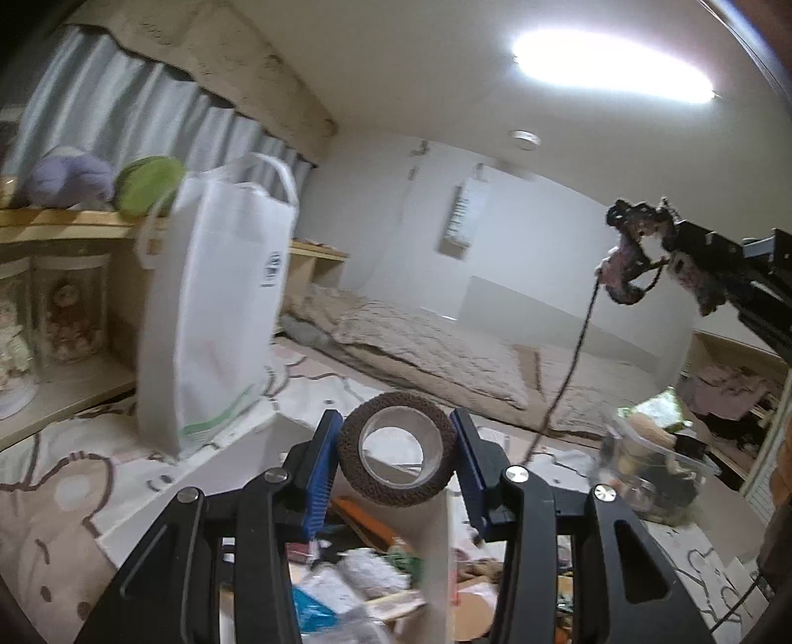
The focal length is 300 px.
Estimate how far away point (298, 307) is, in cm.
97.0
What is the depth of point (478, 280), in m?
1.280
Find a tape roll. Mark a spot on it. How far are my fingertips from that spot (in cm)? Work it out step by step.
Where the fingertips would meet: pixel (392, 419), depth ≈ 13.1 cm
Tape roll: pixel (411, 412), depth ≈ 10.8 cm
Ahead = object depth − fingertip depth = 10.8 − 13.1 = -2.3 cm
Right of the fingertips ≈ 0.7 cm
Down from the fingertips ≈ -0.8 cm
Straight-line distance = √(ahead² + right² + down²) = √((-2.3)² + 0.7² + (-0.8)²) = 2.5 cm
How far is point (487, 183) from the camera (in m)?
1.182
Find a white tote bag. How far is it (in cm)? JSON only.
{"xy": [213, 305], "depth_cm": 32.6}
